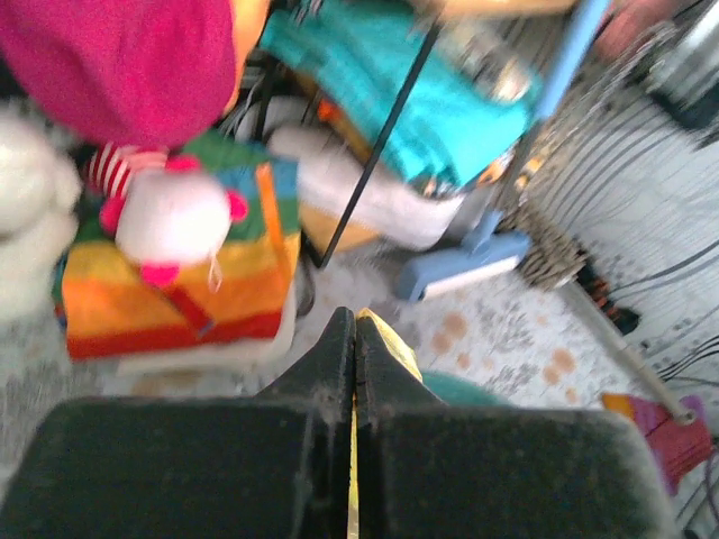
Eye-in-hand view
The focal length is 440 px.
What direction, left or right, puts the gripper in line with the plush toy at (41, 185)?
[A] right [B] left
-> B
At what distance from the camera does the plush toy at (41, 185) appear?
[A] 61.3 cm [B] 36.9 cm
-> B
